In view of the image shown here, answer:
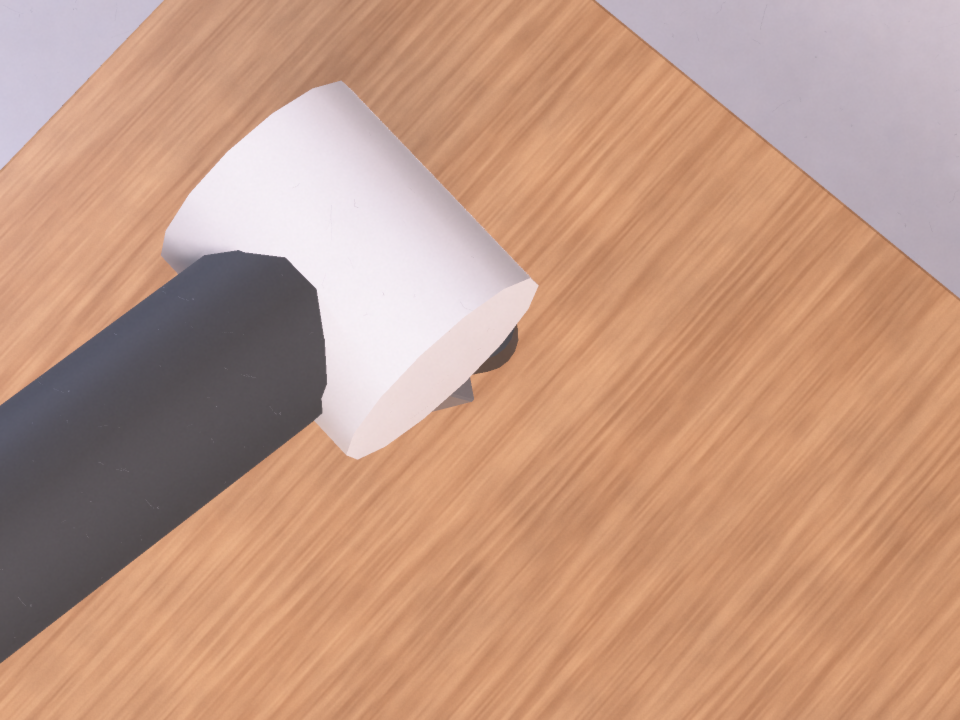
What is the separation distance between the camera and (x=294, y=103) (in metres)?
1.38

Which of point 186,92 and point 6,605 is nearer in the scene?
point 6,605

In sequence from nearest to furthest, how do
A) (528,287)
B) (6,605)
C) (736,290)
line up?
(6,605) < (528,287) < (736,290)

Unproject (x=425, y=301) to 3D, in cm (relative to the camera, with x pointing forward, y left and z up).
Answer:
(135.2, 2.1, 2.3)

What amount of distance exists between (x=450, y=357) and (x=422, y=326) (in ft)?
0.14

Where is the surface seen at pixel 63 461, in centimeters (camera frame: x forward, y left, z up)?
(131.1, 15.7, -3.8)

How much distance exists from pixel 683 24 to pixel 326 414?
128.2cm

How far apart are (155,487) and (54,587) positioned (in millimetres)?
55

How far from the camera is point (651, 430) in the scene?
1.90 metres

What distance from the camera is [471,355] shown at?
1.42 m

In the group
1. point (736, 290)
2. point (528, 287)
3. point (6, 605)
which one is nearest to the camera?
point (6, 605)

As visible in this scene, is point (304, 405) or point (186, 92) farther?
point (186, 92)

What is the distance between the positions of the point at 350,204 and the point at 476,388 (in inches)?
21.65

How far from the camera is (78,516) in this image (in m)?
1.31

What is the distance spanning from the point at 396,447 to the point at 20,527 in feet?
2.00

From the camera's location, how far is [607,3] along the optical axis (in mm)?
2616

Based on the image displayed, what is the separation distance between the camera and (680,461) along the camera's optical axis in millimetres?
1895

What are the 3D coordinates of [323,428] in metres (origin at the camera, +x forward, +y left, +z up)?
(1.390, 0.063, -0.027)

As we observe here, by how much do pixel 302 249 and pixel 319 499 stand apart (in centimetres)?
54.1

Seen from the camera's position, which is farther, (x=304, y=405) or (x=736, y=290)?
(x=736, y=290)

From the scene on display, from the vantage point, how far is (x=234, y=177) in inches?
53.83

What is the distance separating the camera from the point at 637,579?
1.88 m

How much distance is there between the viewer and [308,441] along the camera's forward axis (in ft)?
6.22
